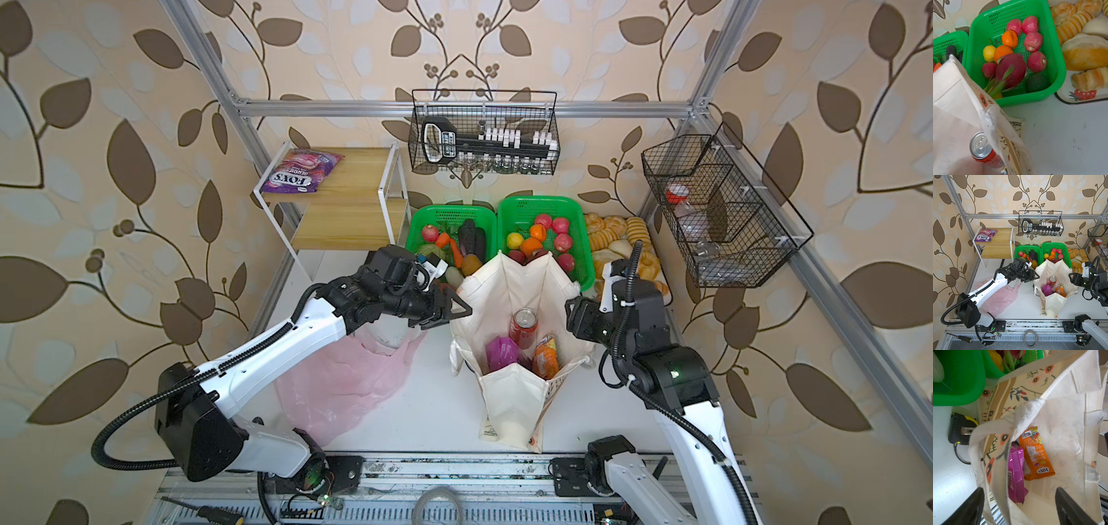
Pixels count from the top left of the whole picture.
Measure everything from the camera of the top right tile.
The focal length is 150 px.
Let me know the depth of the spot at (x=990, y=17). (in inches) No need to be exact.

23

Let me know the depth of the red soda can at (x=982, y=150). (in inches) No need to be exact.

11

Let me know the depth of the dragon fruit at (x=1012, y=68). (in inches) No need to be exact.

16

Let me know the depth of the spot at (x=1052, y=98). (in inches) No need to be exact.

18

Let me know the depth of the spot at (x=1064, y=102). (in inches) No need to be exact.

17

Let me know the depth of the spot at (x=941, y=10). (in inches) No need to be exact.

21

